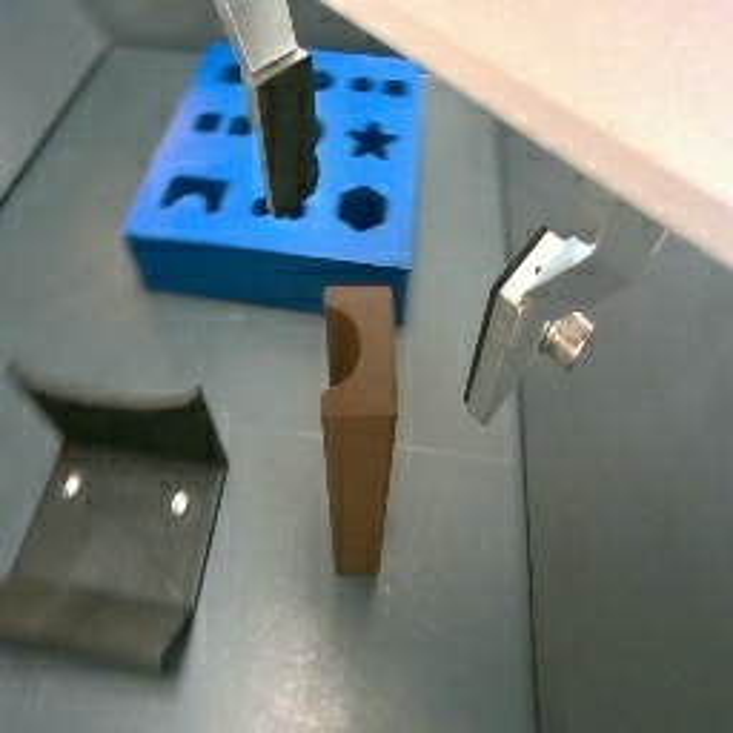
(1) In terms of distance to the camera, which is greater: the surface at (32, 528) or the surface at (153, 333)?
Solution: surface at (153, 333)
(2) How far off is the surface at (290, 594) from whoever took this picture? Measure in inches. Number only.
Solution: 11.0
(3) Give an estimate of the distance between the surface at (153, 333) and the surface at (471, 284). Measure in inches. Number only.
Solution: 10.7
(4) Now find how far the surface at (548, 416) is from the surface at (290, 594). Measure in inches. Number only.
Solution: 7.7
(5) The surface at (471, 284) closer than the surface at (645, 345)? Yes or no?
Solution: No
(6) In this picture, how far from the camera is the surface at (548, 416)? Measure in inches. Number only.
Solution: 12.2
(7) How far does the surface at (359, 313) lie from the point of view of this shot? Measure in inches. Number only.
Solution: 7.2
